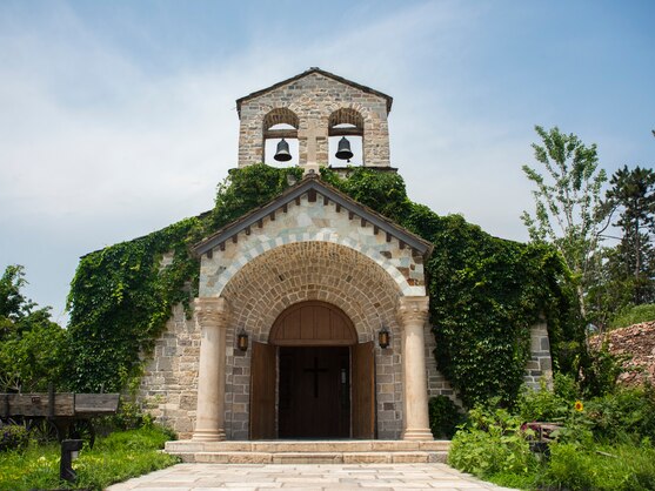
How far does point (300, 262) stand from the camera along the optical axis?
13221 millimetres

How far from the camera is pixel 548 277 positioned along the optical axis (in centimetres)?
1373

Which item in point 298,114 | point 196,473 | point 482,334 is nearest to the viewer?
point 196,473

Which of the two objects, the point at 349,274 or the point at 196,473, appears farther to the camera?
the point at 349,274

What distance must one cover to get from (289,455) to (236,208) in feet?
21.8

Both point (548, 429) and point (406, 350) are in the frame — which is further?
point (406, 350)

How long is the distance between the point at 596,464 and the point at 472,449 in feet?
7.30

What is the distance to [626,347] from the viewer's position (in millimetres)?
19382

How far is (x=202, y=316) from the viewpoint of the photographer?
11.5m

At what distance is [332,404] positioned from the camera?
15.0 m

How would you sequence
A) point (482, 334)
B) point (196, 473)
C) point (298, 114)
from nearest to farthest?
point (196, 473), point (482, 334), point (298, 114)

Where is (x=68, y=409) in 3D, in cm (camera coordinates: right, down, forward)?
(-410, 260, 869)

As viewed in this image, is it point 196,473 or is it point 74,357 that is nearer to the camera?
point 196,473

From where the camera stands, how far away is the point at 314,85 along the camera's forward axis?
15495mm

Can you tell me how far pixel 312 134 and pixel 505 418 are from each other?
882cm

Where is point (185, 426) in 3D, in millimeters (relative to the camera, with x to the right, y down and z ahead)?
(-3213, 4098, 12460)

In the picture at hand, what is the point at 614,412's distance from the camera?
10724 millimetres

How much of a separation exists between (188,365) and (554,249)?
30.6 ft

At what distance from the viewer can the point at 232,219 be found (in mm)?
14216

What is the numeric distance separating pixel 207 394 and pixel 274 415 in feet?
8.45

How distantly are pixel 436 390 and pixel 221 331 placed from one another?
16.7ft

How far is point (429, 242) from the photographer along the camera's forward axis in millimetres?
12650

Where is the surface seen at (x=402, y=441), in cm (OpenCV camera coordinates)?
(145, 378, 1080)
